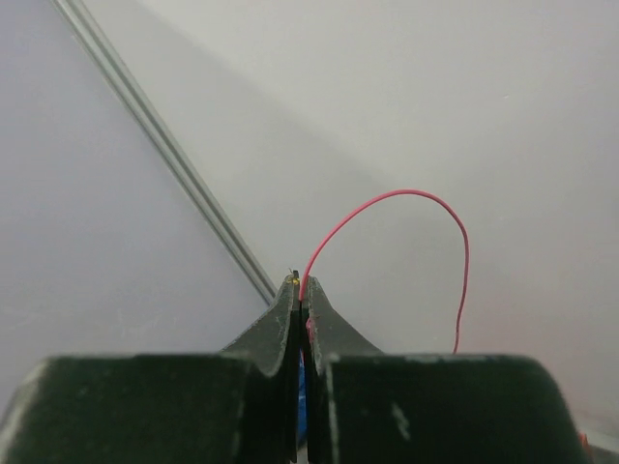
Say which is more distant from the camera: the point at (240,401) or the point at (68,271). It would be the point at (68,271).
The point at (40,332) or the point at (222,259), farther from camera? The point at (222,259) is the farther one.
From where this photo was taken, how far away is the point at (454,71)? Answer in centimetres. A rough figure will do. 33 centimetres or so.
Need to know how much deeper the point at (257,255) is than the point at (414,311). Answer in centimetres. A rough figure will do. Depth difference is 19 centimetres.
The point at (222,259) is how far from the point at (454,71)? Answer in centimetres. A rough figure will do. 56 centimetres or so.
